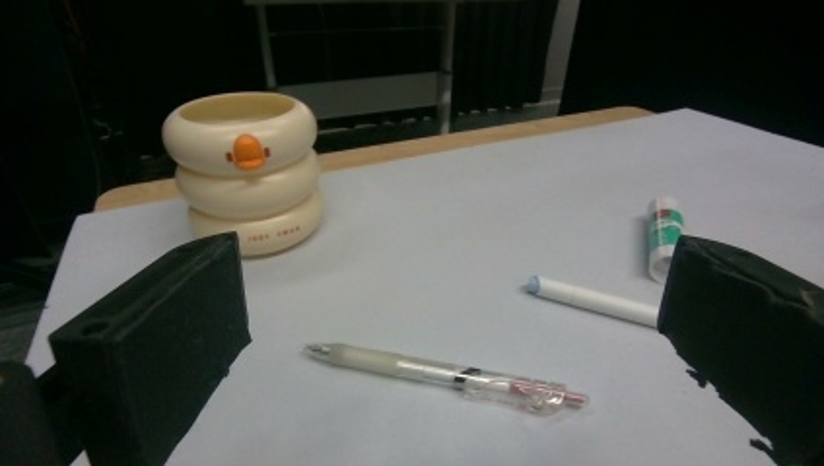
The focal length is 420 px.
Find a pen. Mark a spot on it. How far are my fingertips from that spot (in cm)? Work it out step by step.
Where the fingertips would meet: at (448, 261), depth ≈ 11.4 cm
Pen: at (539, 397), depth ≈ 21.7 cm
Ahead = object depth - fingertip depth = 21.7 - 11.4 = 10.3 cm
Right of the fingertips ≈ 5.6 cm
Down from the fingertips ≈ 7.7 cm
Total distance = √(ahead² + right² + down²) = √(10.3² + 5.6² + 7.7²) = 14.0 cm
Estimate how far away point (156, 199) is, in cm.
42.7
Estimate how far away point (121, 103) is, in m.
1.623
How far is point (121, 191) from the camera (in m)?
0.445
